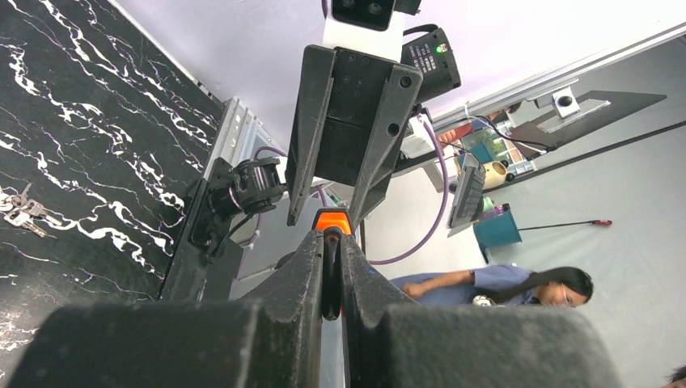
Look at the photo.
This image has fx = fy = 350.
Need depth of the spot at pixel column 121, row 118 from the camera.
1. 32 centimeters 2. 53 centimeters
2
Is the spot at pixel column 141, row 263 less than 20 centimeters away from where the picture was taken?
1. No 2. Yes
1
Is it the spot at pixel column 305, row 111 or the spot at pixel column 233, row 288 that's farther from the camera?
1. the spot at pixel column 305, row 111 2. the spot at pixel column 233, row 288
2
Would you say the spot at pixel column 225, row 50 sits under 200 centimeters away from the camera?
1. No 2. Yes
2
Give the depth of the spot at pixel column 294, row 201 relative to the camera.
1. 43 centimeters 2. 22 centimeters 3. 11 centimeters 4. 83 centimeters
2
